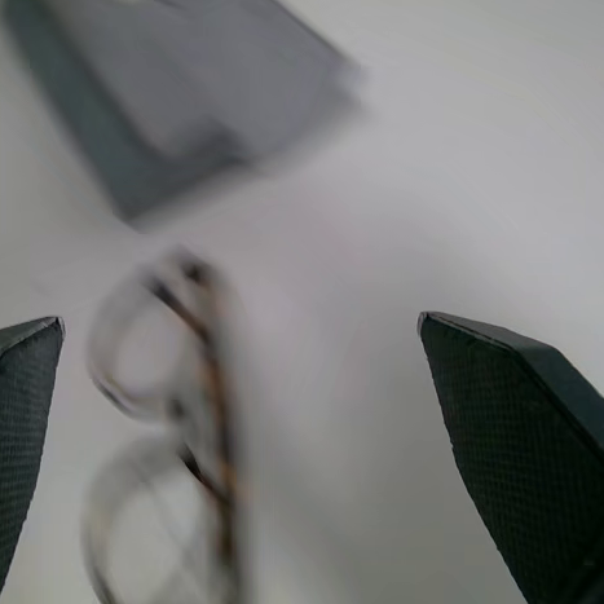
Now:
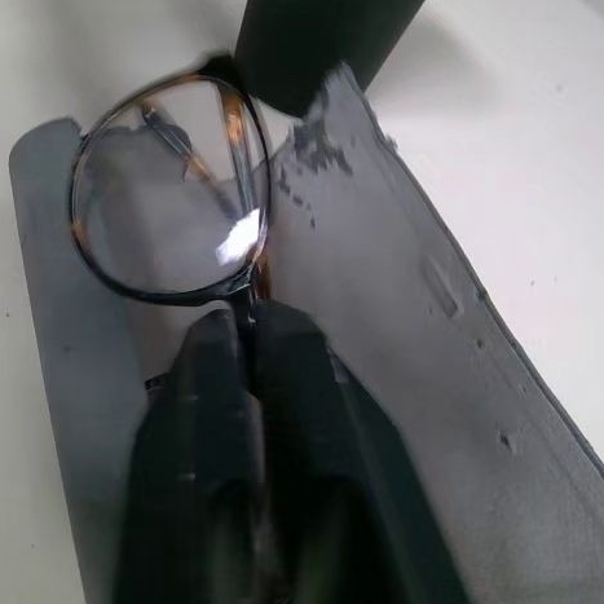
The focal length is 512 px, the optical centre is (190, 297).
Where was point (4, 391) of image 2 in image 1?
[22, 126]
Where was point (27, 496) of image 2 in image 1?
[47, 160]
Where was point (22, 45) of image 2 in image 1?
out of view
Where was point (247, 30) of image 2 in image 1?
out of view
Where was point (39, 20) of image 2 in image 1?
out of view
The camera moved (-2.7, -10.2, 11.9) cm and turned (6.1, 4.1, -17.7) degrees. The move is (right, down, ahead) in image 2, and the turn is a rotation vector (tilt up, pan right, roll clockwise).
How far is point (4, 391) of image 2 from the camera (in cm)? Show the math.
Match in image 1: (22, 126)
Lens distortion: small
Without the rotation = (22, 126) rotated by (-6.1, -4.1, 17.7) degrees = (39, 133)
Disparity in y = 133 − 391 = -258 px
Pixels from centre = 133 − 297 = -164 px
Depth = (focal length × move down − pixels from centre × move ahead) ÷ disparity = (512 × (-10.2) − (-164) × 11.9) ÷ (-258) = (-5222.4 − (-1951.6)) ÷ (-258) = -3270.8 ÷ (-258) = 12.7 cm
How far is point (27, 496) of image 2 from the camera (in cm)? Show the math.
Match in image 1: (47, 160)
Lens distortion: small
Without the rotation = (47, 160) rotated by (-6.1, -4.1, 17.7) degrees = (52, 172)
Disparity in y = 172 − 496 = -324 px
Pixels from centre = 172 − 297 = -125 px
Depth = (focal length × move down − pixels from centre × move ahead) ÷ disparity = (512 × (-10.2) − (-125) × 11.9) ÷ (-324) = (-5222.4 − (-1487.5)) ÷ (-324) = -3734.9 ÷ (-324) = 11.5 cm
